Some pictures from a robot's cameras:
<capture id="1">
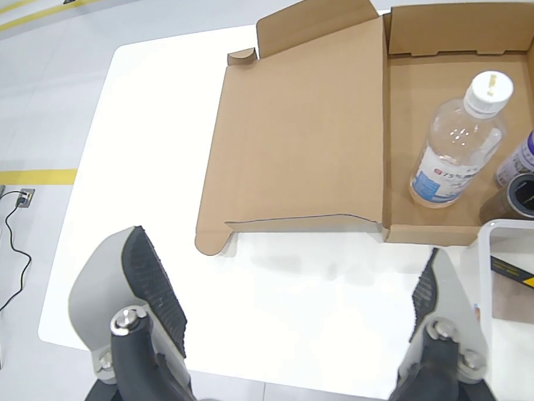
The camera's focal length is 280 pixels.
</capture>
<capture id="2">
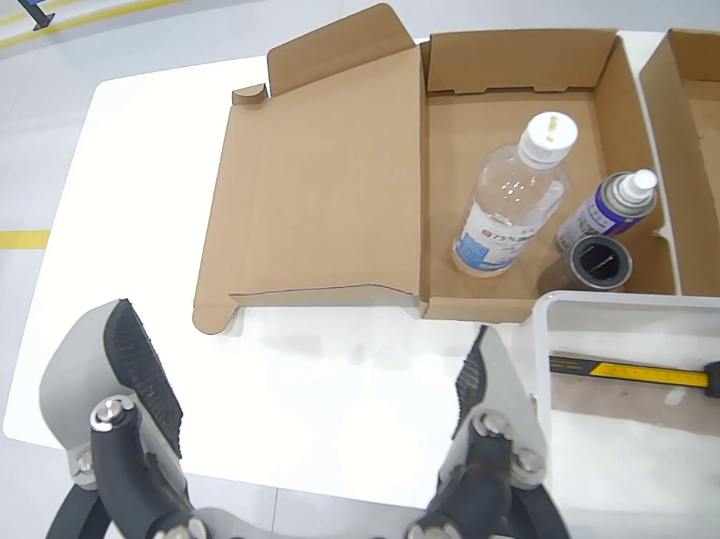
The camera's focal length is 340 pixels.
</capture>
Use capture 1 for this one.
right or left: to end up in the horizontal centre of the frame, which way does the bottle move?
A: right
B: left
B: left
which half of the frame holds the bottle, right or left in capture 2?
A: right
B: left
A: right
